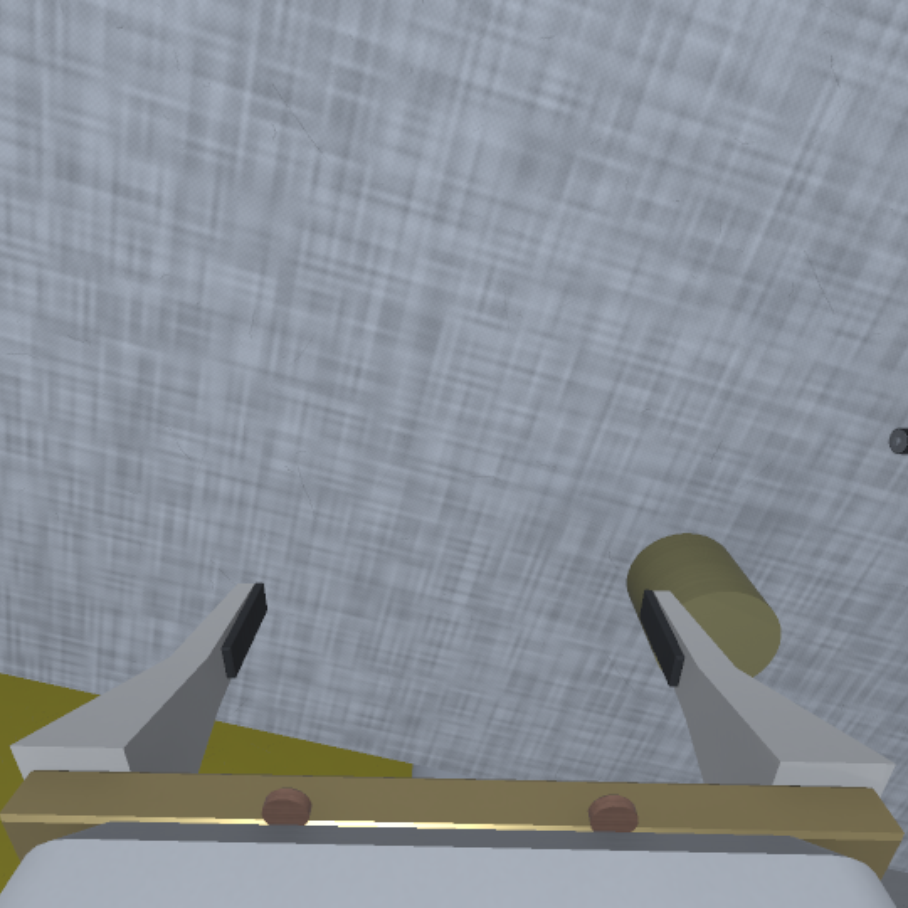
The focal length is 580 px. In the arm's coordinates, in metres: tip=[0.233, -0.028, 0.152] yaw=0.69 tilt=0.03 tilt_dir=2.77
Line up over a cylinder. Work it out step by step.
Cylinder: pixel (710, 596)
Where the gripper would land: (461, 394)
Offset right in the picture ≈ 0.093 m
Offset up in the picture ≈ -0.063 m
Picture right, in the arm's axes = (cos(yaw), sin(yaw)) = (cos(0.69), sin(0.69)) = (0.771, 0.637)
Picture up, in the arm's axes = (-sin(yaw), cos(yaw)) = (-0.637, 0.771)
Move = offset right × picture right + offset up × picture up = 0.093 × (0.771, 0.637) + (-0.063) × (-0.637, 0.771) = (0.112, 0.011) m
Target = tip + move = (0.233, -0.028) + (0.112, 0.011) = (0.345, -0.017) m
Distance to move = √(0.112² + 0.011²) = 0.113 m
Lined up before moving (within 0.02 m)? 0.113 ≥ 0.02, so no
